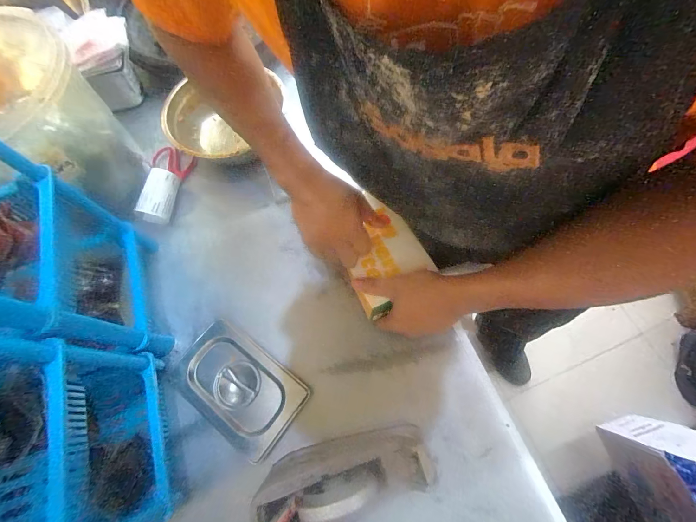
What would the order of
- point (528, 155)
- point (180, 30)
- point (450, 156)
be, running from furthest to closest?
point (180, 30) → point (450, 156) → point (528, 155)

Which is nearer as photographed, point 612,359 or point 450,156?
point 450,156

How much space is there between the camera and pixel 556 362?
1.238 metres

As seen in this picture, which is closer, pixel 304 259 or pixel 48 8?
pixel 304 259

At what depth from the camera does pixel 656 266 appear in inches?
9.48

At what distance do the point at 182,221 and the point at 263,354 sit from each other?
0.938ft

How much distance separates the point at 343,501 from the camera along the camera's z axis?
1.035ft

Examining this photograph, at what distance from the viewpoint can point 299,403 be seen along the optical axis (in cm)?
44.3

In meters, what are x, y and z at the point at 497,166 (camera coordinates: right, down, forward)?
(0.094, -0.060, 0.203)

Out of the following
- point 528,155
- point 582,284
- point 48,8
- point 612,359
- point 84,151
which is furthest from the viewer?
point 612,359

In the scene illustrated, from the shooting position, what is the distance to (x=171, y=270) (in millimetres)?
527

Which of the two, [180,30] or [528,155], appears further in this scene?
[180,30]

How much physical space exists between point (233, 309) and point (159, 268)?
5.79 inches

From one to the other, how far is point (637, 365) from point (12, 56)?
205.5 cm

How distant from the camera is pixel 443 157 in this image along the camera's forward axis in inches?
8.60

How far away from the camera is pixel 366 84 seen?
191mm

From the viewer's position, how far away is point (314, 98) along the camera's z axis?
0.766ft

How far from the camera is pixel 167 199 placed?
53.7 cm

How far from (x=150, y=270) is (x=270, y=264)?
0.626ft

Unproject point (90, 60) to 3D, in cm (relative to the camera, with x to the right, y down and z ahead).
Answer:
(-42.9, -33.4, 53.6)

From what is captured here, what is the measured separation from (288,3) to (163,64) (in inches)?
26.61

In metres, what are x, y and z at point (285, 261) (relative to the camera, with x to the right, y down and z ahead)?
(-0.103, 0.000, 0.529)

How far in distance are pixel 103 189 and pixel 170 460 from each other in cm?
39.2
